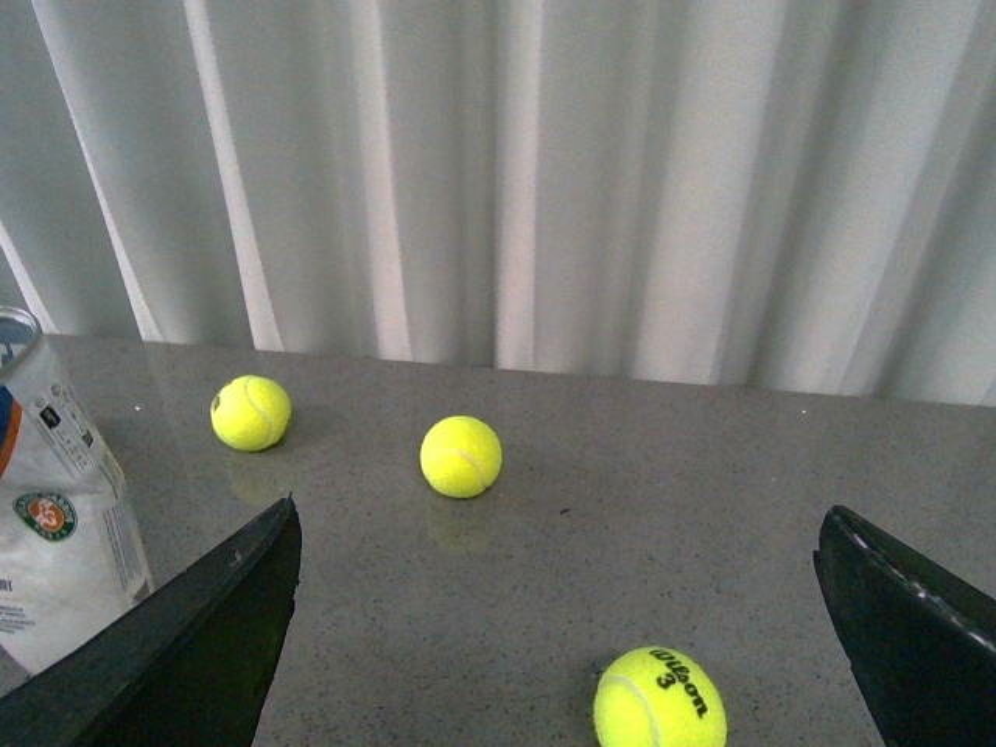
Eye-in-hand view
How far forward must the end effector still travel before its fingertips draw level with the can? 0.120 m
The can is the target. How far do I shift sideways and vertically to align? 0.199 m to the left / 0.141 m down
